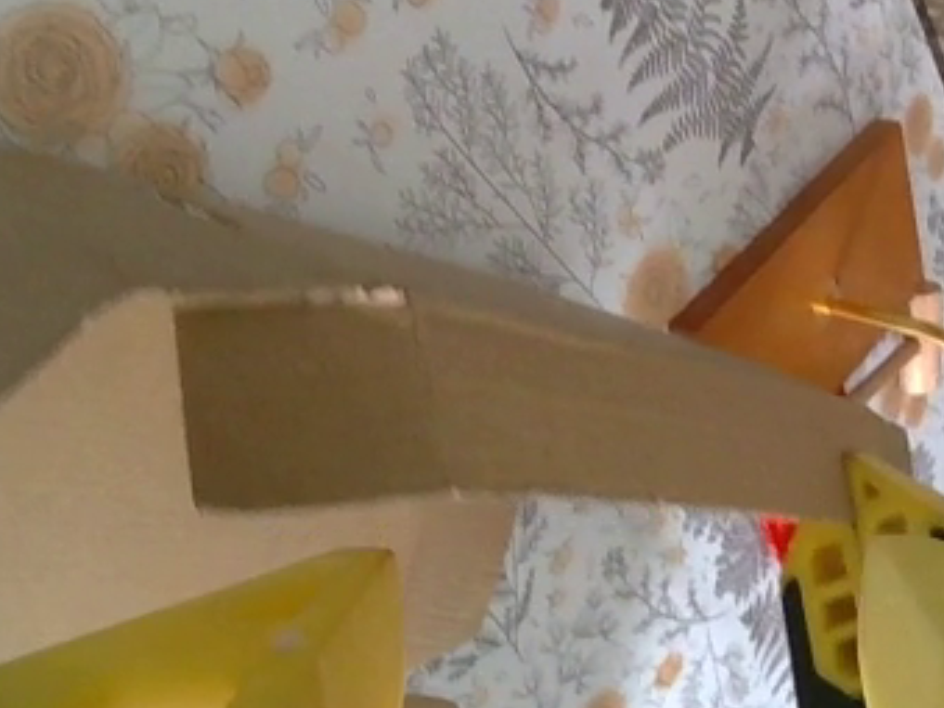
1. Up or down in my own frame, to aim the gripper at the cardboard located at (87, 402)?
Down
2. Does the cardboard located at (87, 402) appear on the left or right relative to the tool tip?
Left
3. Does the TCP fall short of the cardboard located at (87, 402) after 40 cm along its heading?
No
